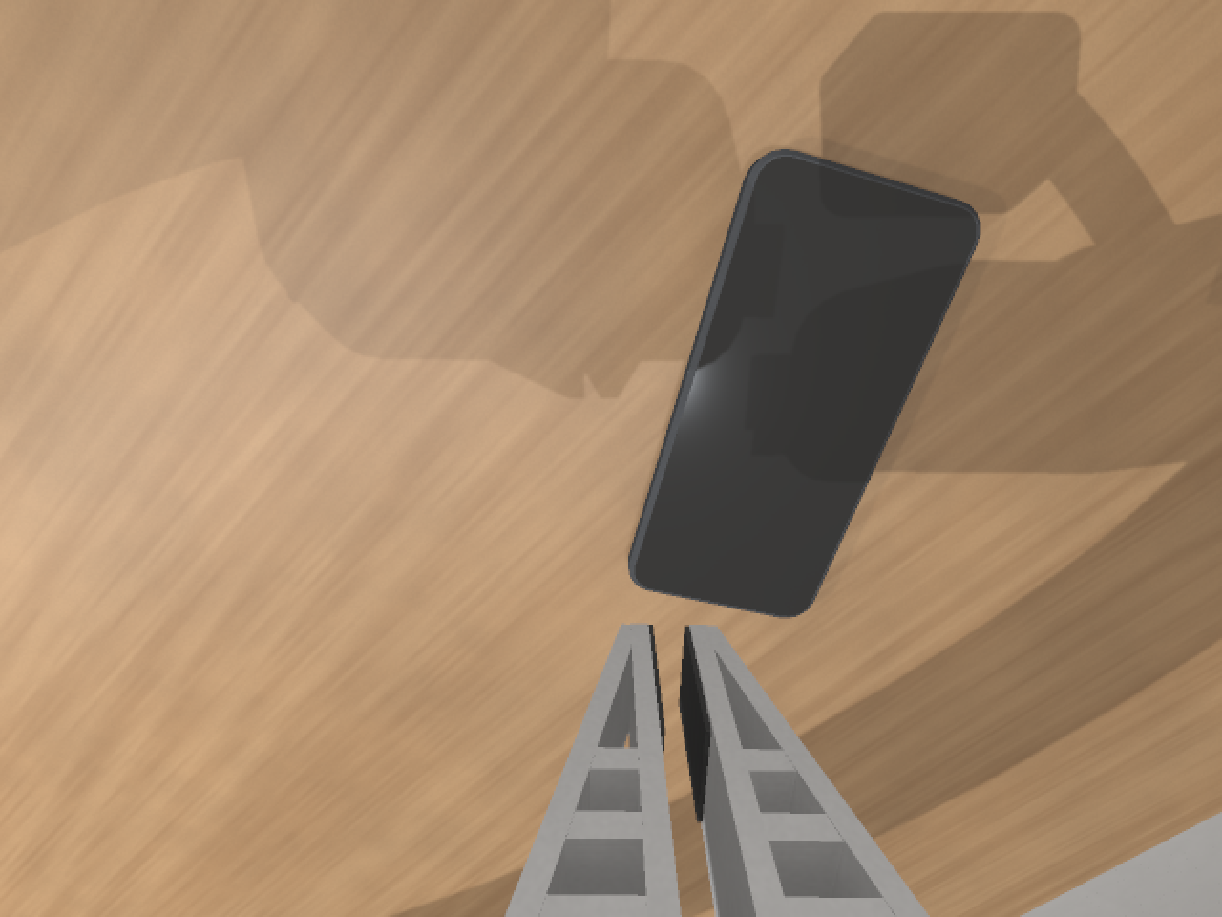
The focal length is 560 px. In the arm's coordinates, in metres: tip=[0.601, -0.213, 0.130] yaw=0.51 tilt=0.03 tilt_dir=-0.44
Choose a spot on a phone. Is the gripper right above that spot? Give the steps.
Phone: at (797, 379)
Where the gripper would land: (630, 440)
Gap right in the picture: about 0.050 m
Gap up in the picture: about 0.024 m
Picture right, in the arm's axes = (cos(yaw), sin(yaw)) = (cos(0.51), sin(0.51)) = (0.873, 0.488)
Picture up, in the arm's axes = (-sin(yaw), cos(yaw)) = (-0.488, 0.873)
Move = gap right * picture right + gap up * picture up = 0.050 * (0.873, 0.488) + 0.024 * (-0.488, 0.873) = (0.032, 0.045) m
Target = tip + move = (0.601, -0.213) + (0.032, 0.045) = (0.633, -0.168) m
Distance to move = sqrt(0.032^2 + 0.045^2) = 0.055 m
Lined up (within 0.02 m)? 0.055 >= 0.02, so no
